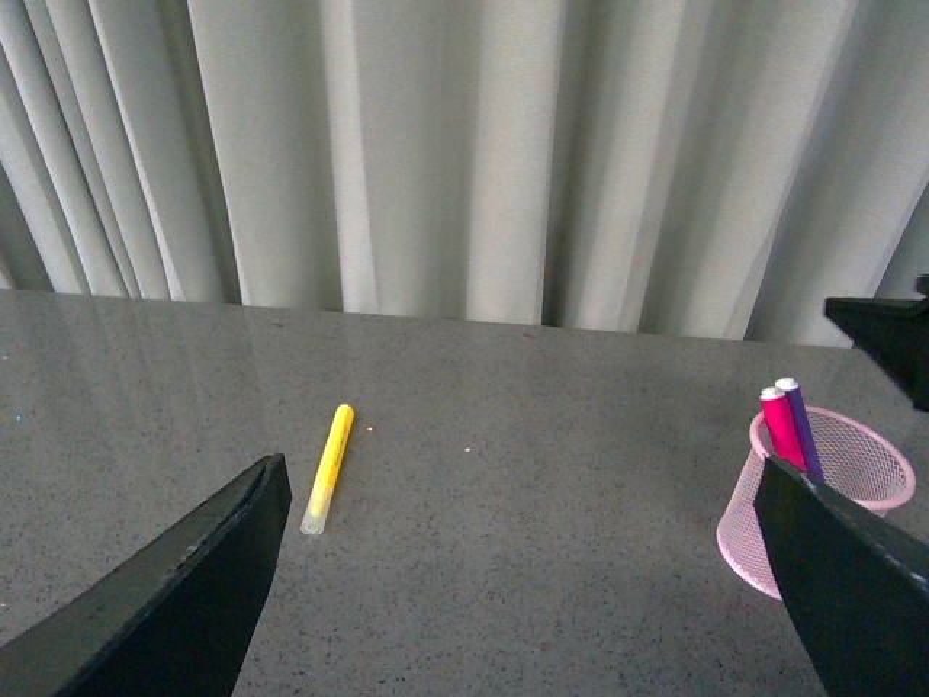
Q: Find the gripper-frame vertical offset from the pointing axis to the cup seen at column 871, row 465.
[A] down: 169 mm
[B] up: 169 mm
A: A
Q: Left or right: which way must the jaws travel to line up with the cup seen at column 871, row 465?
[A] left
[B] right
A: B
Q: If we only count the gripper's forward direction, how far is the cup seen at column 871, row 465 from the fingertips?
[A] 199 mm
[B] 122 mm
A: A
